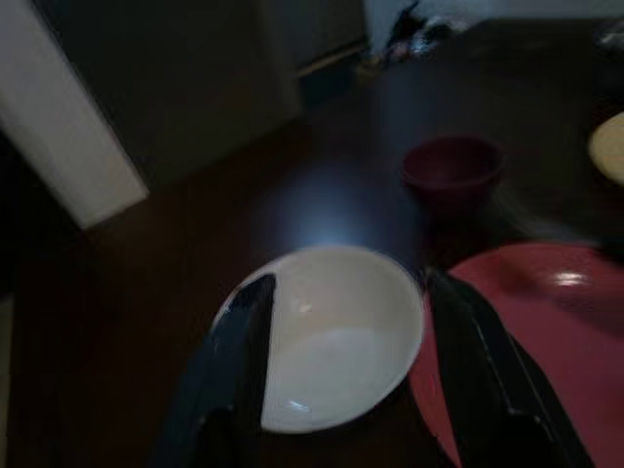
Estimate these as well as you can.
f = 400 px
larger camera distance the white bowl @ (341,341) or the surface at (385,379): the white bowl @ (341,341)
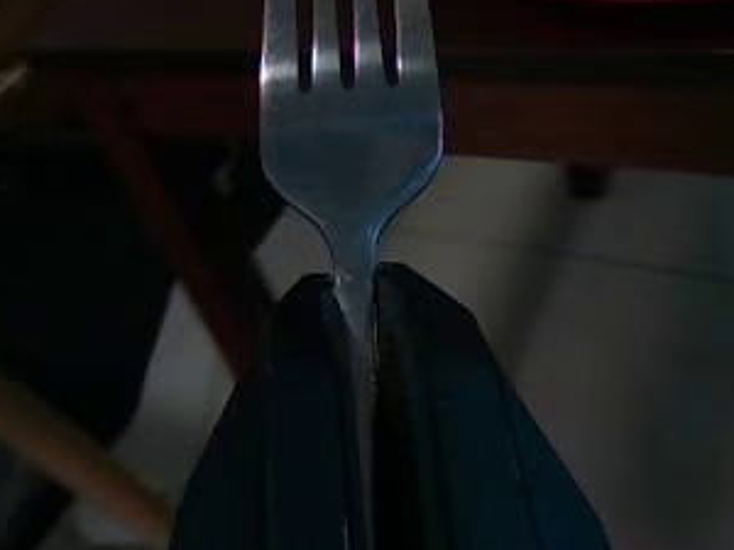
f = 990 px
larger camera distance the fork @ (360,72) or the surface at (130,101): the surface at (130,101)
